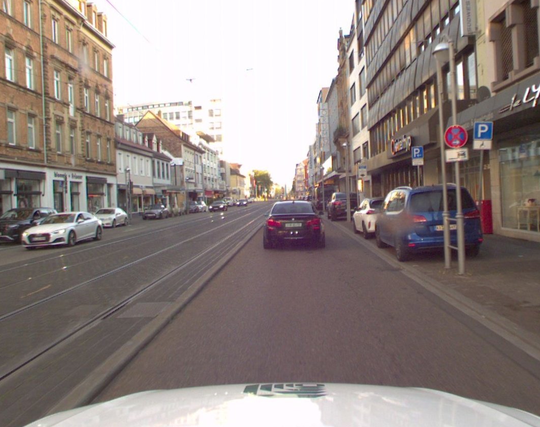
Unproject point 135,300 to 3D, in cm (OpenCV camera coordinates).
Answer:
(-205, 130, 765)

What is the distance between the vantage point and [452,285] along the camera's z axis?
8.23 meters

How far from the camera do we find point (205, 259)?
12.3 metres

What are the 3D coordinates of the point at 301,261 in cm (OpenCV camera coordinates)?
(77, 113, 1199)

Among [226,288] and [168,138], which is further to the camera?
[168,138]

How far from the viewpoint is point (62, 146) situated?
35.9 metres

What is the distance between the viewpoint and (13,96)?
2989 centimetres

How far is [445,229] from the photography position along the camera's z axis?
997 cm

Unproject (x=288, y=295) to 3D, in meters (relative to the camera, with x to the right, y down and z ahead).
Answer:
(0.29, 1.28, 7.87)

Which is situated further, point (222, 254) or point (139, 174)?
point (139, 174)

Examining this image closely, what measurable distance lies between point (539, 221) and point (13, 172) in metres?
27.6

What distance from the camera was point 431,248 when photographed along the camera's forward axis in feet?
35.9

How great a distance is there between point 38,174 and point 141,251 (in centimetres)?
2058

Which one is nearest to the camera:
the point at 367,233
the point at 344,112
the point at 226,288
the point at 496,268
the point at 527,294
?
the point at 527,294

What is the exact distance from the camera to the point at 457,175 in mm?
23824

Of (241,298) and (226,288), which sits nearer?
(241,298)

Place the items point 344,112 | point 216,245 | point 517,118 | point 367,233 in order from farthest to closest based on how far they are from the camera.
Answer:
point 344,112
point 367,233
point 216,245
point 517,118

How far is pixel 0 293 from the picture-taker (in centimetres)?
885

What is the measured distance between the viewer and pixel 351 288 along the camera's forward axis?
330 inches

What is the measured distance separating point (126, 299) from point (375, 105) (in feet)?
106

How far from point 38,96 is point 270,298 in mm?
30683

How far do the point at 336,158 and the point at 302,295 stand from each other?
61825 millimetres

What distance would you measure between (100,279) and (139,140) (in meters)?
49.6
